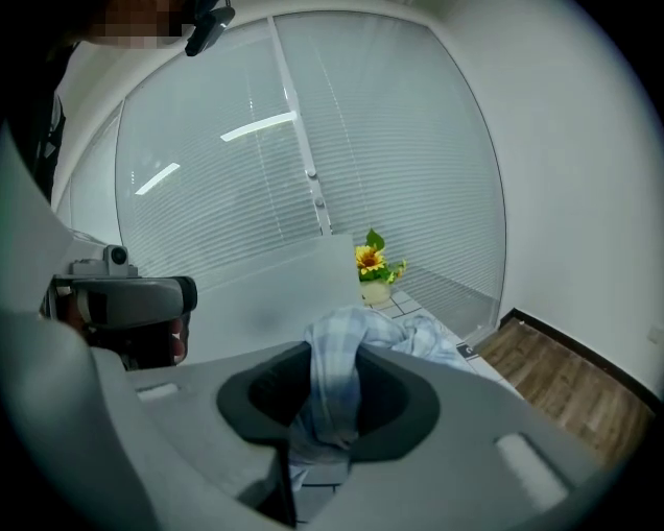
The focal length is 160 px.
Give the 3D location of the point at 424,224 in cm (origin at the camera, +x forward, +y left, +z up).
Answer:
(61.0, -39.7, 17.5)

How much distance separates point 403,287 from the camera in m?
0.647

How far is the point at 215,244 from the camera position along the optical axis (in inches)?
21.63

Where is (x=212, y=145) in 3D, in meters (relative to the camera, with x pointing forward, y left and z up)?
(0.453, 0.484, 0.488)

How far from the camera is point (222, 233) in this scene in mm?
544

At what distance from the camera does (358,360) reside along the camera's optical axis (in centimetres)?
8.7

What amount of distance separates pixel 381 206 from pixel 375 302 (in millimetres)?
366

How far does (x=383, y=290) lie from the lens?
0.447 m

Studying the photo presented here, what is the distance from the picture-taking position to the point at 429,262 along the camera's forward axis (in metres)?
0.653

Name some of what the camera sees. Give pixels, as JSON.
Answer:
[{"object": "cloth", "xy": [415, 334]}]

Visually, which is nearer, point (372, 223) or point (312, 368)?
point (312, 368)

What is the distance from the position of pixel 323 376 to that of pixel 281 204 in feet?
1.890

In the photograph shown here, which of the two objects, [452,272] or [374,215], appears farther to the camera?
[452,272]

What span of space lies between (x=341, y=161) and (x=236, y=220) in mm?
458

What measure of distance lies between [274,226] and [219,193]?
0.265 meters

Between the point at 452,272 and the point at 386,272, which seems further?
the point at 452,272

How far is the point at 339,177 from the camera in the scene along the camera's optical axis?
536 millimetres

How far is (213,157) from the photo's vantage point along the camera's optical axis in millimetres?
467
